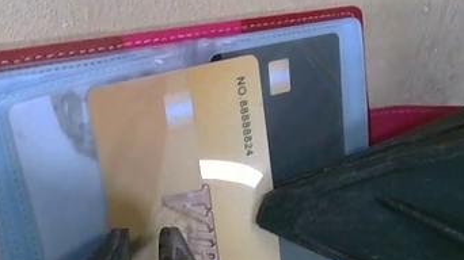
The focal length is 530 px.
Taken left-right from the claw, the gold card located at (x=185, y=160) is located 1.2 cm to the right.
From the hand's current position, the black card located at (x=308, y=111) is to the right.
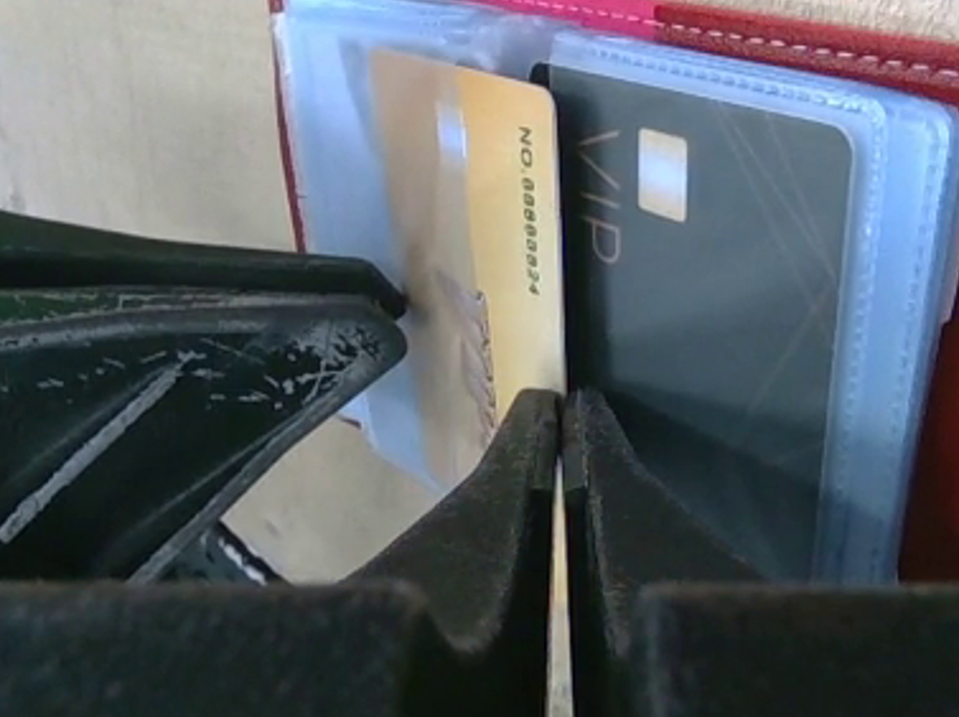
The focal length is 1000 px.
Taken left-right from the claw, the gold card located at (x=502, y=252) is located 0.9 cm to the left.
From the hand's current position, the black card located at (x=718, y=316) is to the right.
